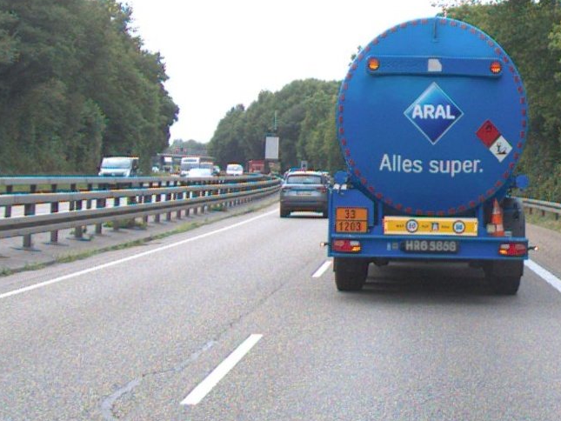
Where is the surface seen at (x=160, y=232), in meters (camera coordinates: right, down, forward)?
(-3.27, 0.57, 39.59)

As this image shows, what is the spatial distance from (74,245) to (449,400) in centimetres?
2167

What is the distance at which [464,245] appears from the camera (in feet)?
53.1

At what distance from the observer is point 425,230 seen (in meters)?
16.3

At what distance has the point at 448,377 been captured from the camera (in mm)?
10773

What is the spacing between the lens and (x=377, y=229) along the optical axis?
662 inches

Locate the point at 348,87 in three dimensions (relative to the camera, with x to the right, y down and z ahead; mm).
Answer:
(807, -1398, 16807)

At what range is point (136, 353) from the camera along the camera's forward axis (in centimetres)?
1233

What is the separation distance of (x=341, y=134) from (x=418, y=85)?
111cm

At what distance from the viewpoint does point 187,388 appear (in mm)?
10343

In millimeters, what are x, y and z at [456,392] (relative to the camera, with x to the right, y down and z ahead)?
(1247, 1234, 9949)

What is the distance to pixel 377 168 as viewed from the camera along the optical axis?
16.7 m

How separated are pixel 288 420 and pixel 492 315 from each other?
7.79 metres

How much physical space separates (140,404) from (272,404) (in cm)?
85

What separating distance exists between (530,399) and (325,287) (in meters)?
10.9

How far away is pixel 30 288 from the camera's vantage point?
2033 centimetres

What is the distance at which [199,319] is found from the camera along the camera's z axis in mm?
15494
